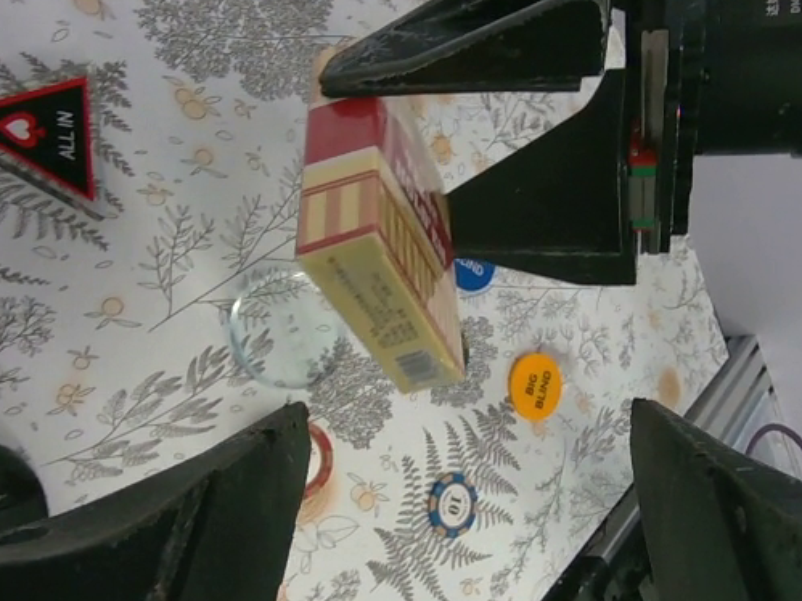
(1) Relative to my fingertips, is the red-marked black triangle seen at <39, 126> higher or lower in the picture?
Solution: The red-marked black triangle seen at <39, 126> is higher in the picture.
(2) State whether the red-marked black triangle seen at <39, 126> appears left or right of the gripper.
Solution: Left, as far as I can tell.
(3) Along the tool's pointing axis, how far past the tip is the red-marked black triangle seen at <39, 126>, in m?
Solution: 0.155 m.
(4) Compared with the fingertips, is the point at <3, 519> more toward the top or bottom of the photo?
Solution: The point at <3, 519> is nearer the bottom of the photo than the fingertips.
